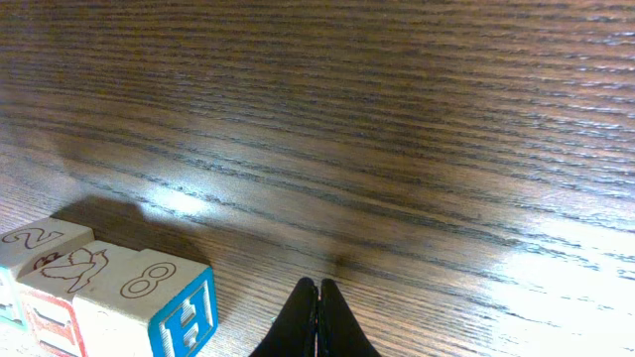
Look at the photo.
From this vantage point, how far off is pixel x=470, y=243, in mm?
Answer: 81 millimeters
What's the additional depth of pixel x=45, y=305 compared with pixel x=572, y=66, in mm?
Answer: 44 millimeters
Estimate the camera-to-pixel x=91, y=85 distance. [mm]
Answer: 112 millimeters
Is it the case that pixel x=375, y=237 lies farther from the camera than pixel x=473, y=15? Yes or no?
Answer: yes
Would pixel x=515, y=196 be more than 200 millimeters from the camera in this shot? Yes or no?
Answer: no
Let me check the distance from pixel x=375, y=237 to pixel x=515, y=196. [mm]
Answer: 36 millimeters
